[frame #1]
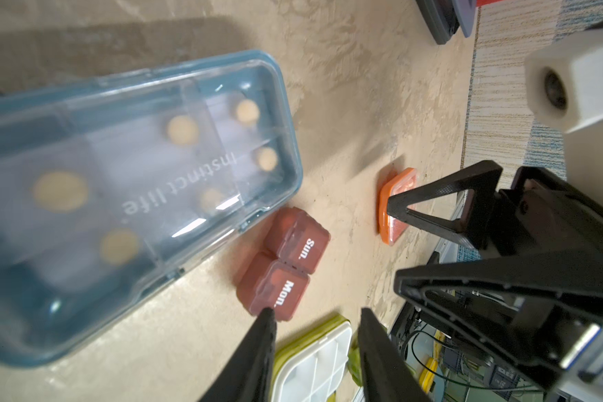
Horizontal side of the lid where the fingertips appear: right
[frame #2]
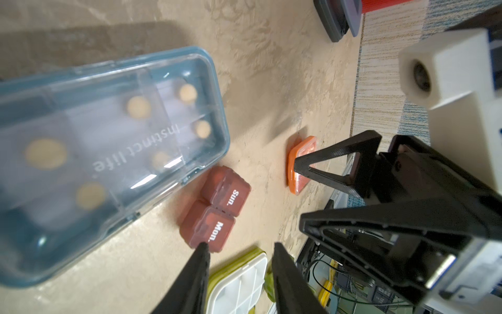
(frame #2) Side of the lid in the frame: left.
